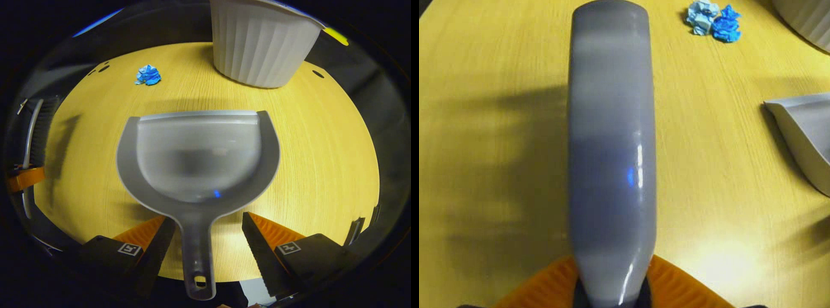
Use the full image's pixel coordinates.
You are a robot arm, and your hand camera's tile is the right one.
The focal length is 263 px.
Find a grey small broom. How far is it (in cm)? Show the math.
Position in the image: (612, 119)
Opposite edges: (569, 212), (656, 212)
Span in the image = 656 - 569 = 87 px
Physical span ~ 3.4 cm
Distance from the camera = focal length * physical span / span in the image = 263 * 3.4 / 87 = 10.3 cm
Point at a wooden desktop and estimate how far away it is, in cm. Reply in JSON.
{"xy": [457, 162], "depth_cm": 21.4}
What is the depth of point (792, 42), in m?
0.309
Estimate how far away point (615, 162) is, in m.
0.099
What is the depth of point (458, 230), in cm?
18.6
